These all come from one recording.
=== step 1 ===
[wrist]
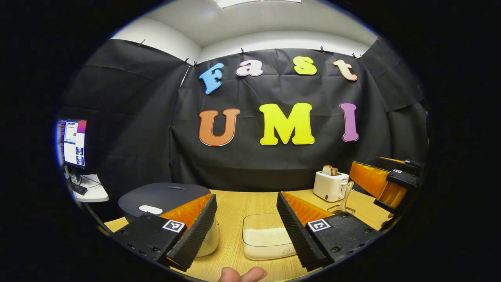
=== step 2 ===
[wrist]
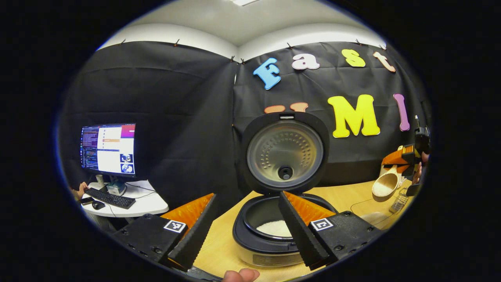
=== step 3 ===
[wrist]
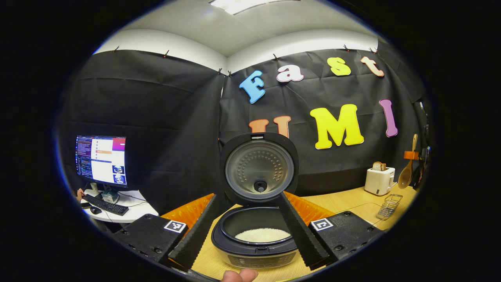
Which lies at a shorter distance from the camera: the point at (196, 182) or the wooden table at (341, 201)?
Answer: the wooden table at (341, 201)
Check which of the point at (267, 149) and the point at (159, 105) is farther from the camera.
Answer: the point at (159, 105)
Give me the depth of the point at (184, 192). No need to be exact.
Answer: 76 cm
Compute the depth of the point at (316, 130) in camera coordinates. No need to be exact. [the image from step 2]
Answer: 26 cm
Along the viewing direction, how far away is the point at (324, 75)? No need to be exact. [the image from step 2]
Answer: 64 cm
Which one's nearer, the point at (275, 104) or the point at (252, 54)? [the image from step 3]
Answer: the point at (275, 104)
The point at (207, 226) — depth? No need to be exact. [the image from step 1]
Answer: 9 cm
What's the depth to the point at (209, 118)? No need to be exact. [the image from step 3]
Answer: 102 cm
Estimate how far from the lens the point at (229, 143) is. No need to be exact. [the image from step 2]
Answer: 102 cm
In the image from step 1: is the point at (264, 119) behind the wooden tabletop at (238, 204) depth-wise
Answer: yes
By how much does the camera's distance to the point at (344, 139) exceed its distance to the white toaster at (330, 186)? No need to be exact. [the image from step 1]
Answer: 16 cm
